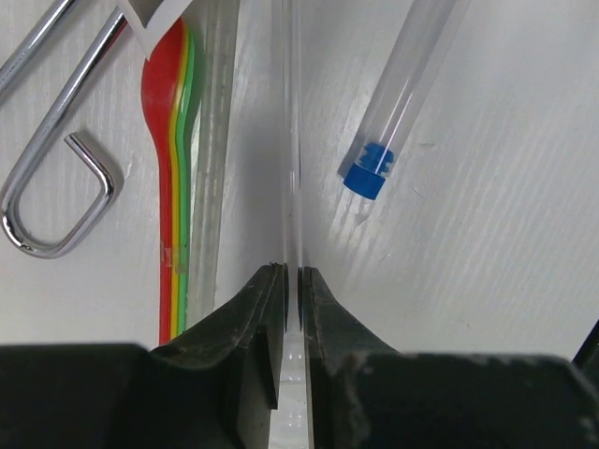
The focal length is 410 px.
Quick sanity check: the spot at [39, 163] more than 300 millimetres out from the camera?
No.
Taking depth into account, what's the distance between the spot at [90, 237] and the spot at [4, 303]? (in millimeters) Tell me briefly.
47 millimetres or so.
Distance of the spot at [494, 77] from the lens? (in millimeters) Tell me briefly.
Roughly 133 millimetres.
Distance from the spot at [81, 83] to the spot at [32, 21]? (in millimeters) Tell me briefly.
21 millimetres or so.
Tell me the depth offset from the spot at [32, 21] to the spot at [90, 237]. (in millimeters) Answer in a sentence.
It's 26 millimetres deeper.
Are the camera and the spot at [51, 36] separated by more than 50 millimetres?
Yes.
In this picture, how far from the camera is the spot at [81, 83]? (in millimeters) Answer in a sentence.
The camera is 129 millimetres from the spot at [81, 83].
